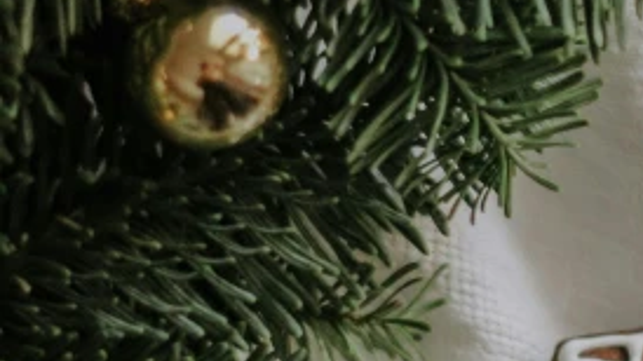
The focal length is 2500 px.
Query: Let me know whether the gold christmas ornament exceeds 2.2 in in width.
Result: nope
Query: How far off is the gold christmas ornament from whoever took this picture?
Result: The gold christmas ornament has a depth from the camera of 15.5 in.
